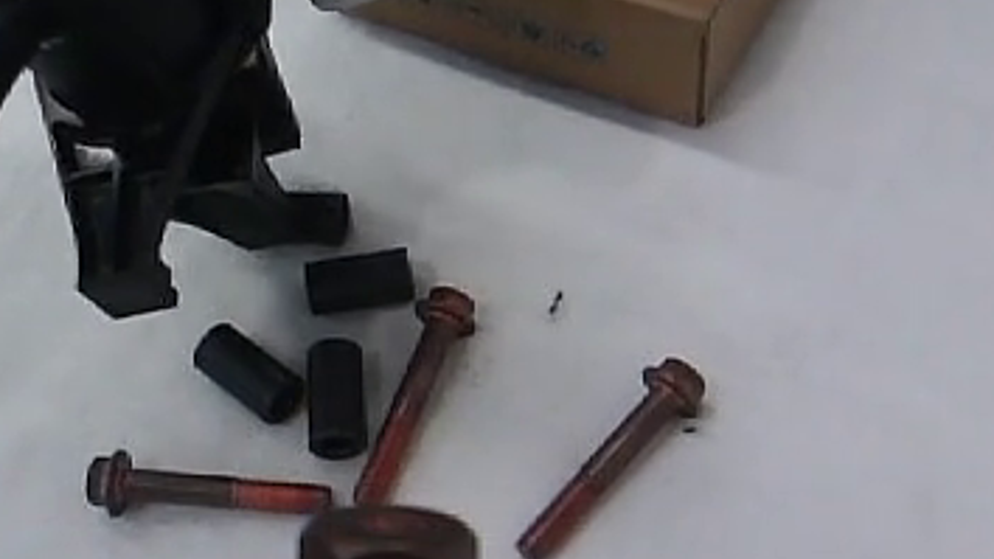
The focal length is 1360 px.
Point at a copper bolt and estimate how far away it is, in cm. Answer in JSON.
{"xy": [678, 389], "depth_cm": 40.2}
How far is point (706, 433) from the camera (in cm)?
40.5
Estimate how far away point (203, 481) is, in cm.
41.2
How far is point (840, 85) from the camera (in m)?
0.464
